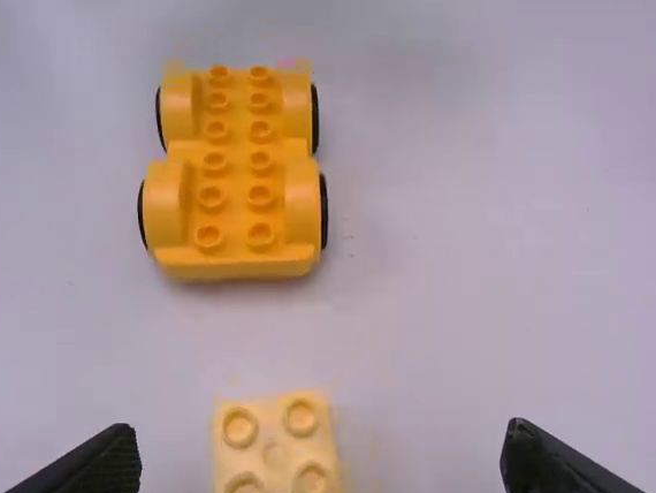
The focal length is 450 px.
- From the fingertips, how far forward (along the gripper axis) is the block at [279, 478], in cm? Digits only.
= 0.9
